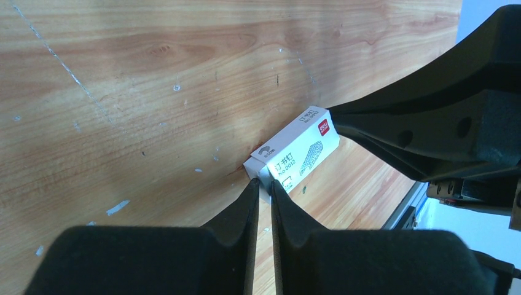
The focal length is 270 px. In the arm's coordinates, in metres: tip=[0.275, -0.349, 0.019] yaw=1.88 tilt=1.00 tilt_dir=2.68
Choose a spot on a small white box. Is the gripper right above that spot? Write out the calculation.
Small white box: at (286, 158)
Where the gripper would land: (249, 178)
Offset right in the picture: about 0.013 m
Offset up in the picture: about 0.013 m
Picture right, in the arm's axes = (cos(yaw), sin(yaw)) = (cos(1.88), sin(1.88)) = (-0.304, 0.953)
Picture up, in the arm's axes = (-sin(yaw), cos(yaw)) = (-0.953, -0.304)
Move = offset right * picture right + offset up * picture up = 0.013 * (-0.304, 0.953) + 0.013 * (-0.953, -0.304) = (-0.016, 0.008) m
Goal = tip + move = (0.275, -0.349) + (-0.016, 0.008) = (0.259, -0.341) m
Length of the move = sqrt((-0.016)^2 + 0.008^2) = 0.018 m
Lined up (within 0.02 m)? 0.018 < 0.02, so yes
